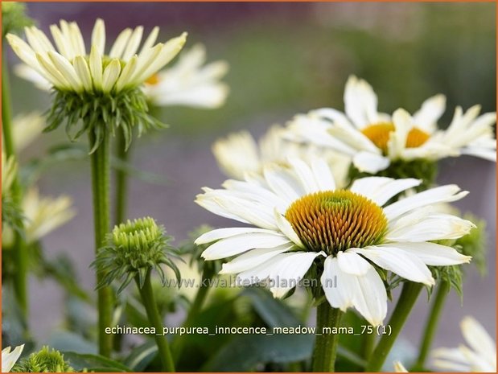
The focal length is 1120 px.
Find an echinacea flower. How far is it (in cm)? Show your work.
Position in the image: (331, 233)
Endpoints: (200, 236), (468, 231)
Apparent size = √((468 − 200)² + (236 − 231)²) = 268 px
True size ≈ 8.7 cm
Depth = focal length × true size / apparent size = 1120 × 8.7 / 268 = 36.4 cm
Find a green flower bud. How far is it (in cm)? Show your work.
Position in the image: (134, 253)
Endpoints: (96, 269), (170, 238)
Apparent size = √((170 − 96)² + (269 − 238)²) = 80 px
True size ≈ 2.6 cm
Depth = focal length × true size / apparent size = 1120 × 2.6 / 80 = 36.4 cm
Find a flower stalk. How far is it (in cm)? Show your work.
Position in the image: (101, 231)
Endpoints: (92, 131), (106, 356)
Apparent size = √((106 − 92)² + (356 − 131)²) = 225 px
True size ≈ 8.1 cm
Depth = focal length × true size / apparent size = 1120 × 8.1 / 225 = 40.3 cm
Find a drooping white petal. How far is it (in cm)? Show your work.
Position in the image: (431, 253)
Endpoints: (377, 245), (469, 260)
Apparent size = √((469 − 377)² + (260 − 245)²) = 93 px
True size ≈ 2.9 cm
Depth = focal length × true size / apparent size = 1120 × 2.9 / 93 = 34.9 cm
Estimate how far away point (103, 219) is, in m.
0.400
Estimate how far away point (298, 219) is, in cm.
37.4
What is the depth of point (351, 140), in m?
0.440
